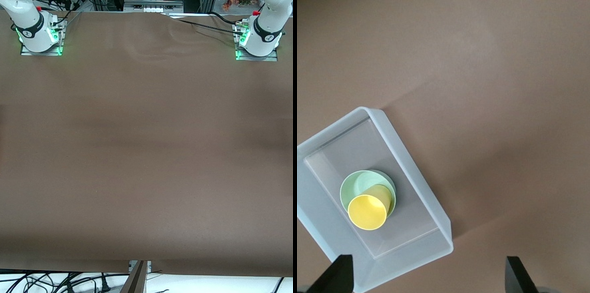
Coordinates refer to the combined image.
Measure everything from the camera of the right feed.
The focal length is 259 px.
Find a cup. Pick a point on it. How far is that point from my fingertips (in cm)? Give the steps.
Where the fingertips would meet: at (430, 260), depth ≈ 16.4 cm
Cup: at (370, 210), depth ≈ 52.0 cm
Ahead = object depth - fingertip depth = 52.0 - 16.4 = 35.6 cm
Right of the fingertips ≈ -14.3 cm
Down from the fingertips ≈ 3.5 cm
Total distance = sqrt(ahead^2 + right^2 + down^2) = sqrt(35.6^2 + (-14.3)^2 + 3.5^2) = 38.5 cm
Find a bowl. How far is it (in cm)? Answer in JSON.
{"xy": [362, 183], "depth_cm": 58.7}
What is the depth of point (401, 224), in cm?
61.1
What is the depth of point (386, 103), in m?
0.537
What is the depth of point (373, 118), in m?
0.449
